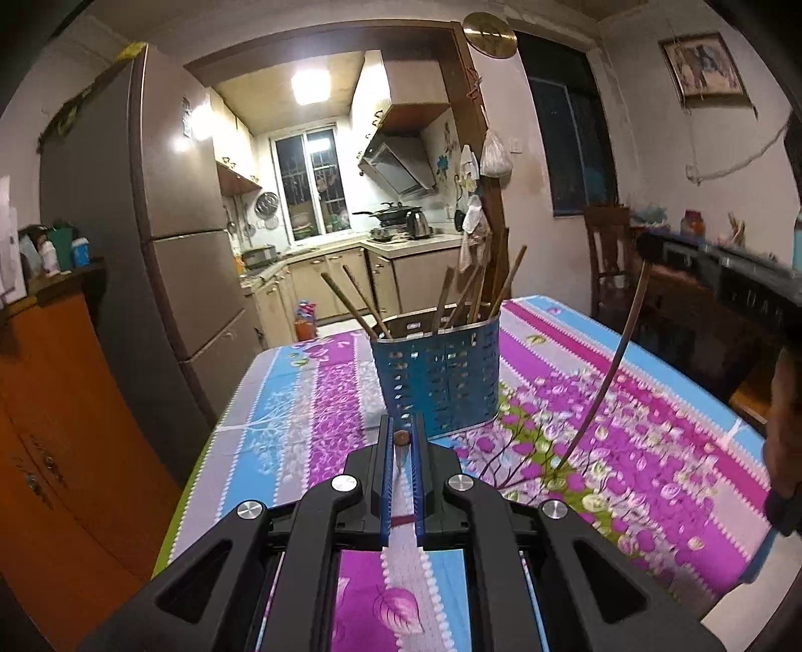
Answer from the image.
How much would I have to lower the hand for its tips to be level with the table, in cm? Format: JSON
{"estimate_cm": 18.5}
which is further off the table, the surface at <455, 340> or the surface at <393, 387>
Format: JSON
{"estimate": "surface at <455, 340>"}
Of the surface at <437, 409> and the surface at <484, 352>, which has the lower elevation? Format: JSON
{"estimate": "surface at <437, 409>"}
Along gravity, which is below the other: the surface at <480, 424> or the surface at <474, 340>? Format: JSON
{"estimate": "surface at <480, 424>"}
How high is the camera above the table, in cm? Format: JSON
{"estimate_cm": 27.0}
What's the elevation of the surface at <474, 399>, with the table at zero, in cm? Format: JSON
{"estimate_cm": 4.4}
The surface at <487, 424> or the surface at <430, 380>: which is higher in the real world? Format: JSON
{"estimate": "surface at <430, 380>"}
